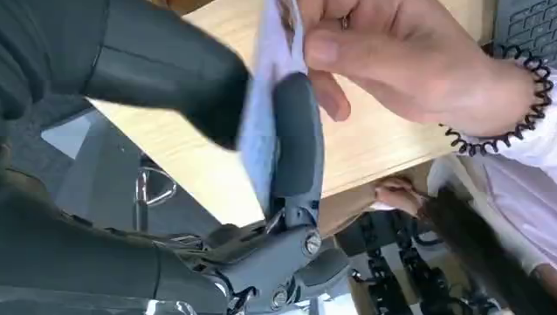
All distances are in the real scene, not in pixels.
The segment joining pixel (175, 141) and pixel (151, 190) has a length of 1.3m.
Weighing pixel (420, 304) against pixel (152, 125) for camera distance, the nearer is pixel (152, 125).
The distance between the lens and pixel (151, 190) is 1.6m.
